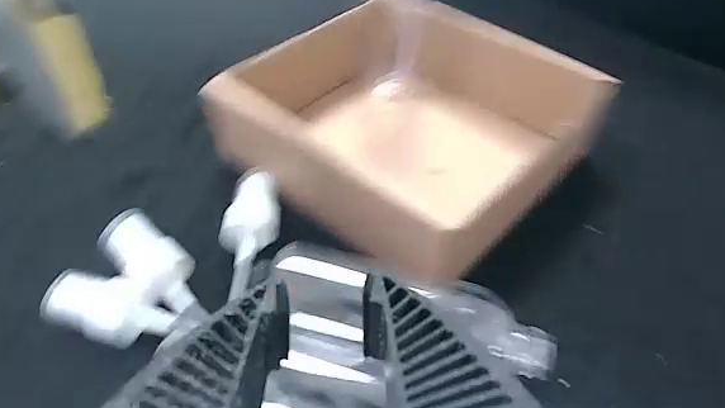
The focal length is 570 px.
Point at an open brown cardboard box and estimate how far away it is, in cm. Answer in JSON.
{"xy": [349, 183], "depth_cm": 26.3}
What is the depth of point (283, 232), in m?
0.301
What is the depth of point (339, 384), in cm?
23.0
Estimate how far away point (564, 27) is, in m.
0.432
